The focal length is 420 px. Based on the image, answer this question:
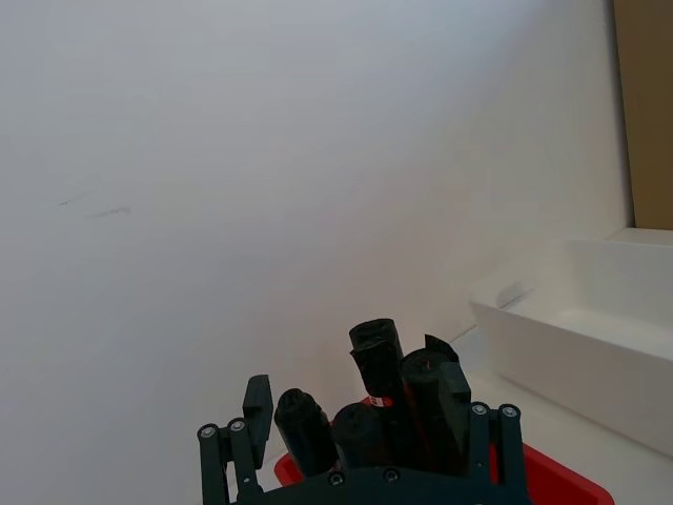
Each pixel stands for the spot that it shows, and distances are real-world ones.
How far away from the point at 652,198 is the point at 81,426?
95.3cm

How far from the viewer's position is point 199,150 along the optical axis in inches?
17.36

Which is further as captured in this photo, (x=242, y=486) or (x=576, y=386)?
(x=576, y=386)

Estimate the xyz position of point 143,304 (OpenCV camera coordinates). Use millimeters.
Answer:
(-203, 61, 429)

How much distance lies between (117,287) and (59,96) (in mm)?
188

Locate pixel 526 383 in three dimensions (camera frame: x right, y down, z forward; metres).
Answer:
(0.219, 0.160, 0.481)

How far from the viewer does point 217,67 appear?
44.0 centimetres

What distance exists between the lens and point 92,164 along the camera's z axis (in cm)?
39.7

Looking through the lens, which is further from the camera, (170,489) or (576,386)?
(170,489)

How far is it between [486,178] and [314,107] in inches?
11.74

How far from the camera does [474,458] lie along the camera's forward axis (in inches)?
5.53

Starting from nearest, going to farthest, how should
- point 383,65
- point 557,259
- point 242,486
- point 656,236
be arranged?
point 242,486, point 383,65, point 557,259, point 656,236

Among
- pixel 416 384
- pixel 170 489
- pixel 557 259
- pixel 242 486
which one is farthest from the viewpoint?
pixel 557 259

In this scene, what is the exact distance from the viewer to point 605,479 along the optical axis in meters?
0.362

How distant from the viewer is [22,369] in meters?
0.384

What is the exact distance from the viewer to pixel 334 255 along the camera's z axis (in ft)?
1.731

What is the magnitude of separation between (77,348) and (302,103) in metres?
0.354

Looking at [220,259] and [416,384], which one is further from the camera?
[220,259]

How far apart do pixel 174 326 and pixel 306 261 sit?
0.548 ft

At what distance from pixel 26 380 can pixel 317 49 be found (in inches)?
18.13

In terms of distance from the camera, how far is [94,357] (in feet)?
1.350

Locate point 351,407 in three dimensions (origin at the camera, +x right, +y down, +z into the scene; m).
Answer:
(0.009, 0.117, 0.301)

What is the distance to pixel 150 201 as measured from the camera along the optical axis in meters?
0.424
